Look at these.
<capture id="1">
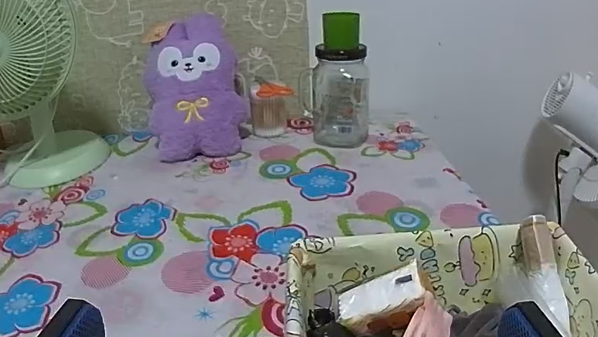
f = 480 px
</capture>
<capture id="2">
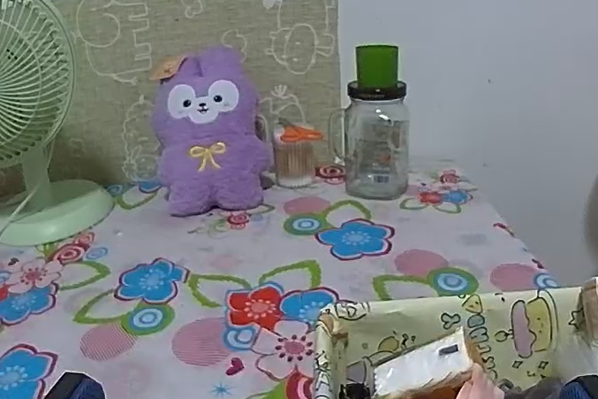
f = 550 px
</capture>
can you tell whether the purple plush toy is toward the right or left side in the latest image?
Left
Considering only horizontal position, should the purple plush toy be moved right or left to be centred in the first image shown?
Right
